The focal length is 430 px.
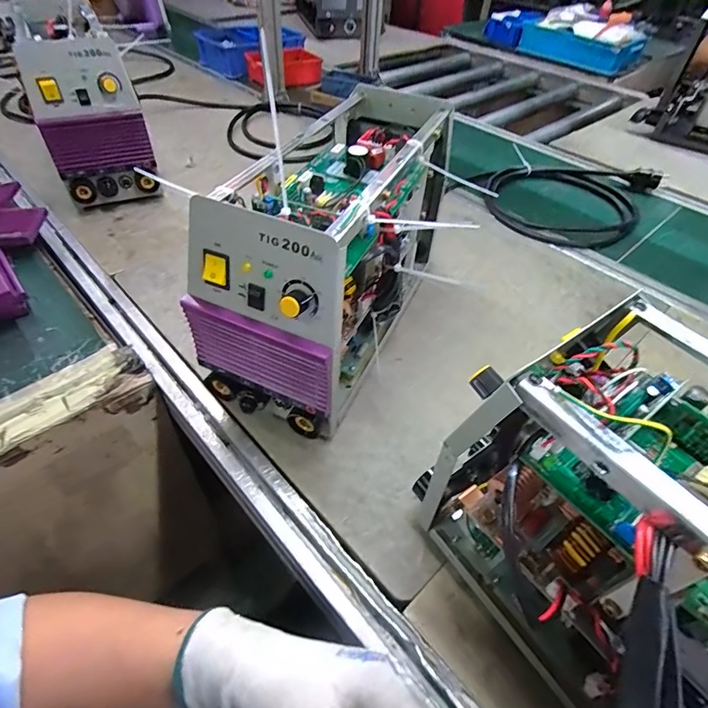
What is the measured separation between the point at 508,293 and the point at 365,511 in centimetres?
40.5

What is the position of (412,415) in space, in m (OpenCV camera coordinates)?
(0.068, 0.071, 0.496)

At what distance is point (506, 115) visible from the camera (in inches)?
50.32

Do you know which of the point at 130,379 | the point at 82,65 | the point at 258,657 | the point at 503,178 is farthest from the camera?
the point at 503,178

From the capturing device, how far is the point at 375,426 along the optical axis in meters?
0.488

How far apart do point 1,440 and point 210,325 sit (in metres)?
0.256

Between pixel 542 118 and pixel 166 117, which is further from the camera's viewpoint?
pixel 542 118

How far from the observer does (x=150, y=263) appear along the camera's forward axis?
0.671 meters

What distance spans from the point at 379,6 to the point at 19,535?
1.425 m

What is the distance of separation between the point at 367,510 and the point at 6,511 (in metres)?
0.402

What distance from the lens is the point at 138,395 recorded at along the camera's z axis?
1.694ft

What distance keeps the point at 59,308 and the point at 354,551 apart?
485 mm

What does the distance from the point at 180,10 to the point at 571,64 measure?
5.090 feet

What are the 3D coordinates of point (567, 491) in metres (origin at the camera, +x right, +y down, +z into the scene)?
(0.118, 0.076, 0.239)

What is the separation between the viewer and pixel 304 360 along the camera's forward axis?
372mm

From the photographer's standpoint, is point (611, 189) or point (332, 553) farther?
point (611, 189)

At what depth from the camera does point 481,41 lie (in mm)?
1646

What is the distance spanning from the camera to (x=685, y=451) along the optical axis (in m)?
0.255

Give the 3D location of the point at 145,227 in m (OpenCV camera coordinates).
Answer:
(-0.359, -0.218, 0.744)

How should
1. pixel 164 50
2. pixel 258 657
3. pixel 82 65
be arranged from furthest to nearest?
pixel 164 50 > pixel 82 65 > pixel 258 657

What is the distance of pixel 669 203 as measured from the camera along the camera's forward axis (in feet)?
2.814

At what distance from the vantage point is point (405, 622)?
36.3 centimetres

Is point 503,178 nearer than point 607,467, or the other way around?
point 607,467
